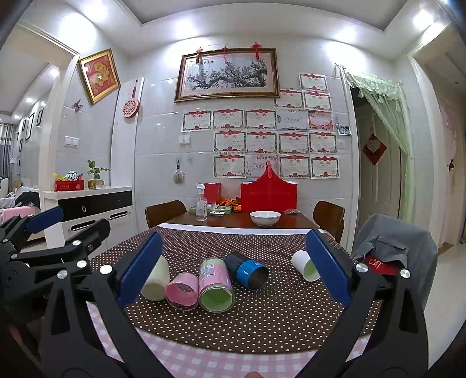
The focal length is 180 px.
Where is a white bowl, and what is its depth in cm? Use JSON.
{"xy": [265, 218], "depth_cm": 88.5}
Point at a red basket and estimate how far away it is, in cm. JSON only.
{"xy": [268, 193], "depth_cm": 127.3}
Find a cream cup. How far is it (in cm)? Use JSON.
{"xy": [157, 281], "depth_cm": 29.1}
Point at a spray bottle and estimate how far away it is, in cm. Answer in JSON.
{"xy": [201, 203], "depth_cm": 104.9}
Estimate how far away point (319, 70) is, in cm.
139.6
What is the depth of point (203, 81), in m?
1.526
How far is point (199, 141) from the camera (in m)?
1.547
